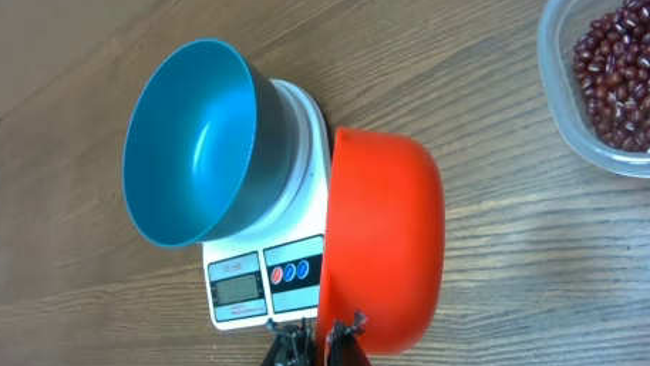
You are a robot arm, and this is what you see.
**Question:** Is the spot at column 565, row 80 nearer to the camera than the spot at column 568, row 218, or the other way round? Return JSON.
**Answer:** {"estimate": "spot at column 565, row 80"}

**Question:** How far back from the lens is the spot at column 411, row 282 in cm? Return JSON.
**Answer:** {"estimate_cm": 10.4}

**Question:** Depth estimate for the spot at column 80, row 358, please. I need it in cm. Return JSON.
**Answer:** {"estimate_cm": 58.3}

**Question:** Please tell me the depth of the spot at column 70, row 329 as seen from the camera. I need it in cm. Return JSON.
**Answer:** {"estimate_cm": 60.9}

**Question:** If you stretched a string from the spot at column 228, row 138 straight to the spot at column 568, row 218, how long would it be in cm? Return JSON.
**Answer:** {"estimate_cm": 28.7}

